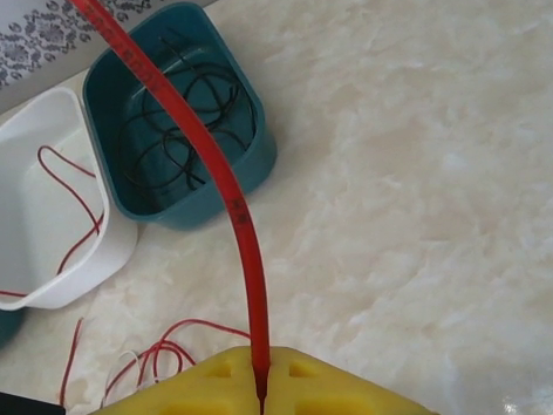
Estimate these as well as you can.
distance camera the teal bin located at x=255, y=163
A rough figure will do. 404mm
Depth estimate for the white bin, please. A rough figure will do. 447mm
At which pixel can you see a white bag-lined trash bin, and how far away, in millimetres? not in this picture
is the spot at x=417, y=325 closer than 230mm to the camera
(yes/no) no
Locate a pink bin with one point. no pink bin visible
